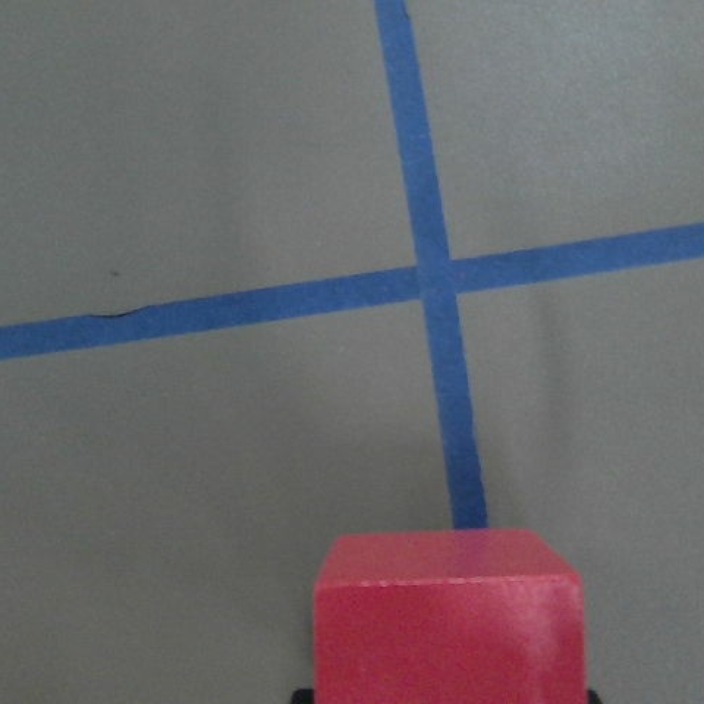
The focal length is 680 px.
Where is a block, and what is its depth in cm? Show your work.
Position in the image: (436, 616)
Endpoints: (314, 616), (583, 616)
Size in the image = 583 − 314 = 269 px
Physical size ≈ 5.2 cm
Distance from the camera = focal length × physical size ÷ size in the image = 680 × 5.2 ÷ 269 = 13.1 cm
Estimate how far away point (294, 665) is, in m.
0.19
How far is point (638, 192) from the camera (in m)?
0.20
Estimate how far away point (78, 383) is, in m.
0.20
